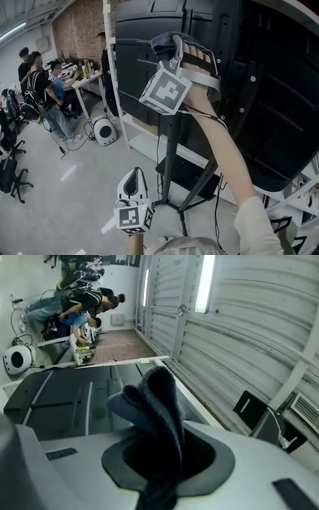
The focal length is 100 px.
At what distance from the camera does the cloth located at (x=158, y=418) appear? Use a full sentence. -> The estimated depth of the cloth located at (x=158, y=418) from the camera is 0.08 m.
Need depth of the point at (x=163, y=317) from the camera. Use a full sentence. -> The point at (x=163, y=317) is at a depth of 2.68 m.
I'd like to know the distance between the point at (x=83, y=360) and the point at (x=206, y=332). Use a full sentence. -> In the real scene, the point at (x=83, y=360) and the point at (x=206, y=332) are separated by 2.49 m, point to point.
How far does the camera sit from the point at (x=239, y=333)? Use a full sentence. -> Along the camera's viewing axis, the point at (x=239, y=333) is 1.00 m out.
